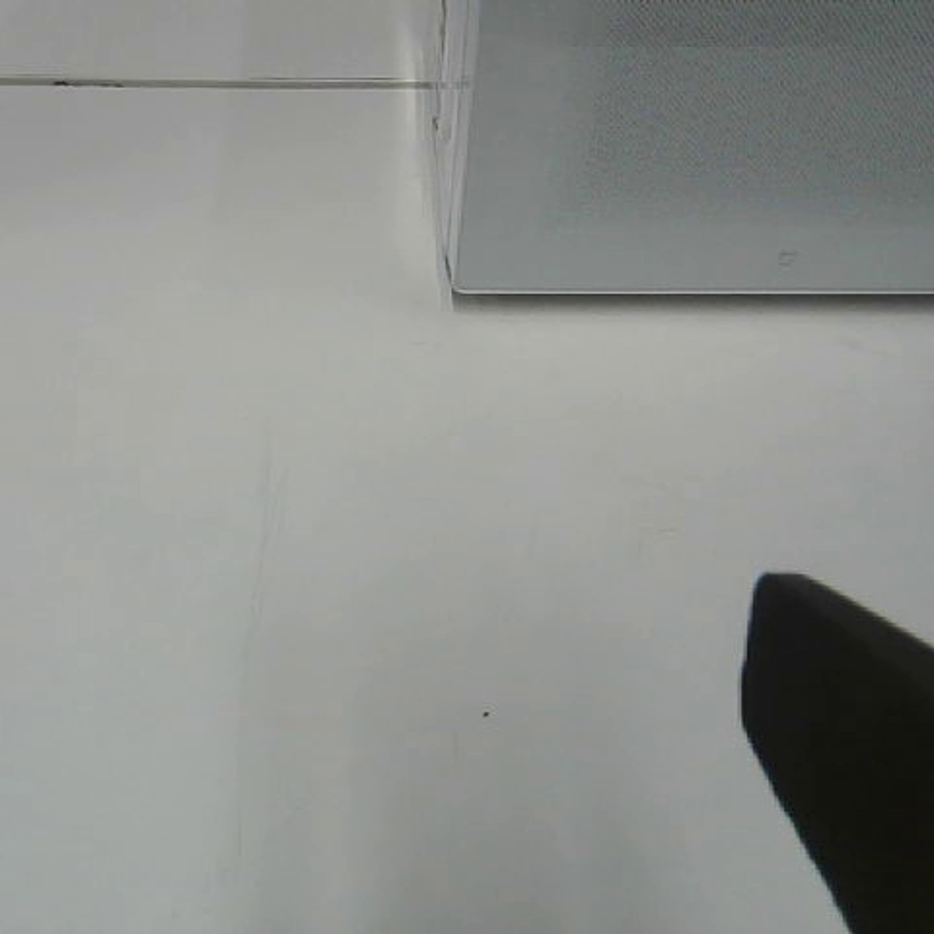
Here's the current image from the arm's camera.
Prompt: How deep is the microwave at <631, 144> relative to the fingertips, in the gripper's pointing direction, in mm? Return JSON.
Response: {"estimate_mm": 357}

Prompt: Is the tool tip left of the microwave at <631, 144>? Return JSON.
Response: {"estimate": true}

